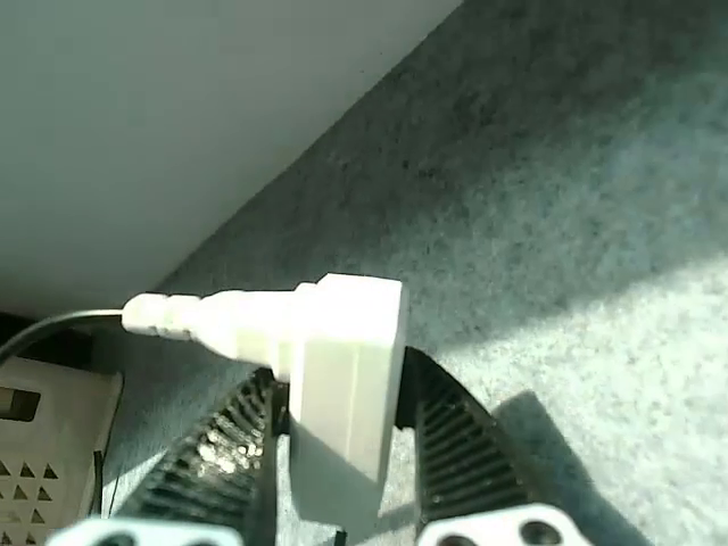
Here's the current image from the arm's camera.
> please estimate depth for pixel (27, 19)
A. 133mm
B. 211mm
B
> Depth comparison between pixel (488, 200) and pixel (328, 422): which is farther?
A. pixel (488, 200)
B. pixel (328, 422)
A
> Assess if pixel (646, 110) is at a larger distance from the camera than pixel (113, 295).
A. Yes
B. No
B
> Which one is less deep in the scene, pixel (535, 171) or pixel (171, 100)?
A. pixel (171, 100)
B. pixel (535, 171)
B
